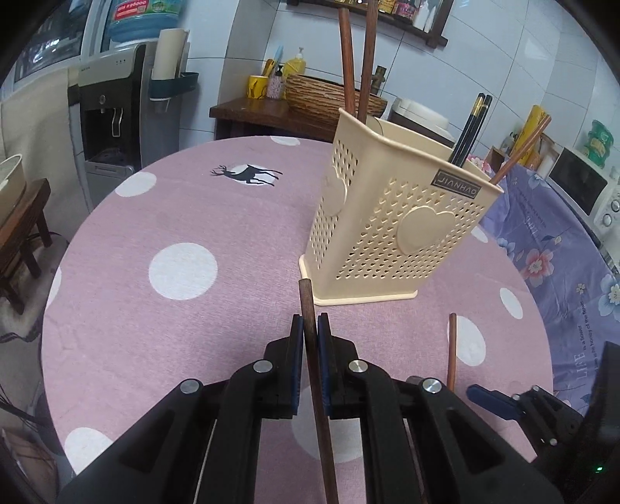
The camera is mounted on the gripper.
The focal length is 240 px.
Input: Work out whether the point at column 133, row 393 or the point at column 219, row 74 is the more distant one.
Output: point at column 219, row 74
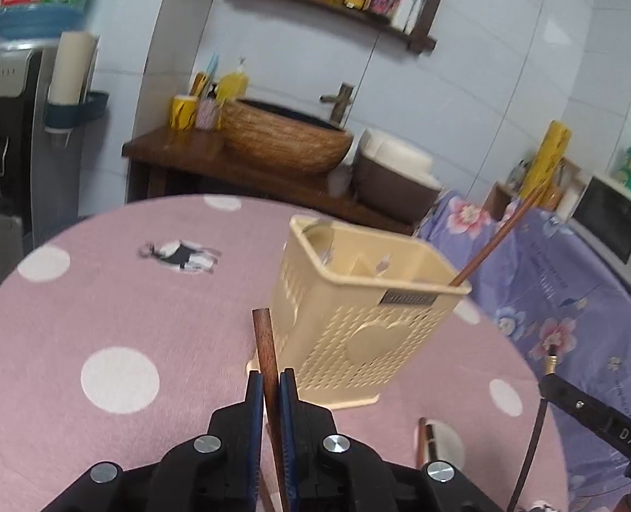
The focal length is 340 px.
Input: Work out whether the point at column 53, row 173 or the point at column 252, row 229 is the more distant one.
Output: point at column 53, row 173
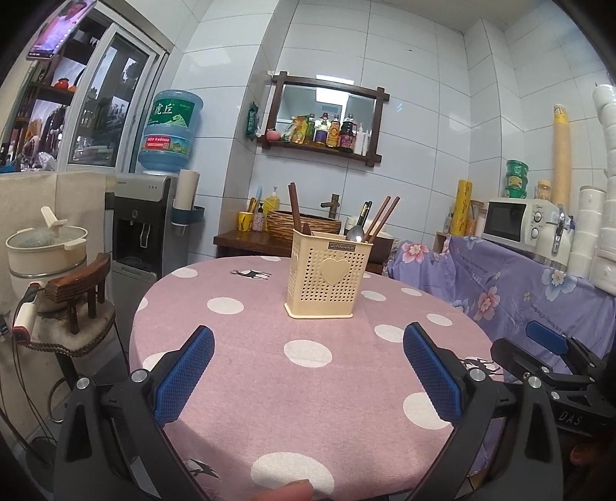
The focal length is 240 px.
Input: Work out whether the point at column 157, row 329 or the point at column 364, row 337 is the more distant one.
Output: point at column 364, row 337
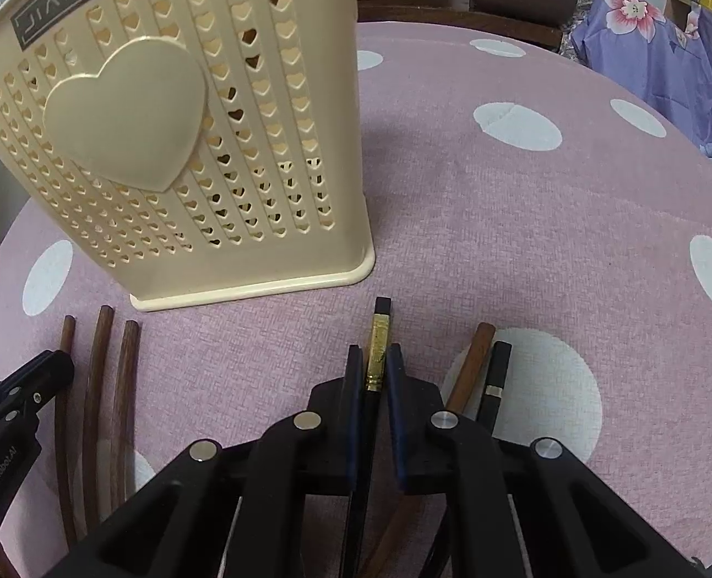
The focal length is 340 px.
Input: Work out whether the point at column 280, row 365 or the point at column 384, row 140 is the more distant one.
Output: point at column 384, row 140
